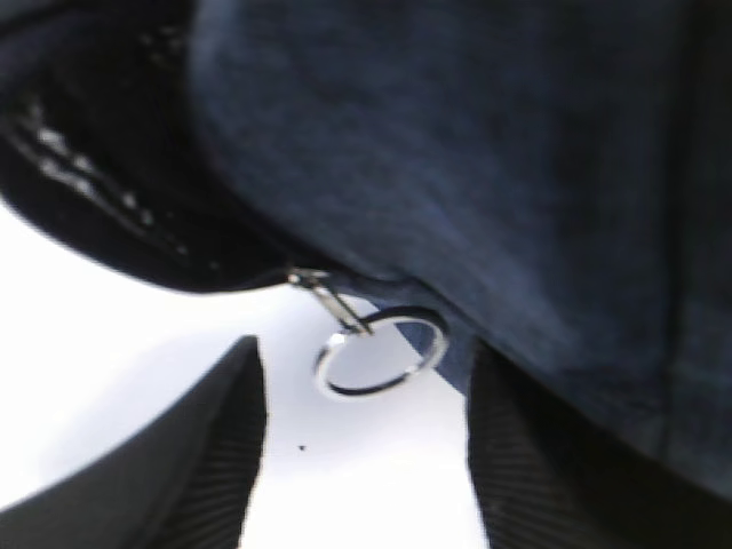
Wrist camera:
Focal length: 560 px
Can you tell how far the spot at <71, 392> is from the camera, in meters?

Around 0.248 m

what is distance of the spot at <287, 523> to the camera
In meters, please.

Around 0.188 m

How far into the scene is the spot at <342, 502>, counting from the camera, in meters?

Around 0.183 m

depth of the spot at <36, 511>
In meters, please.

Around 0.063 m

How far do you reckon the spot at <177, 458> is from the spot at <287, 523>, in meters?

Around 0.128 m

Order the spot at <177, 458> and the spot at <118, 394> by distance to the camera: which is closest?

The spot at <177, 458>

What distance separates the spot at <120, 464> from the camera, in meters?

Around 0.074 m

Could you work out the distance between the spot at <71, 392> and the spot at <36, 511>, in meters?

Around 0.210 m

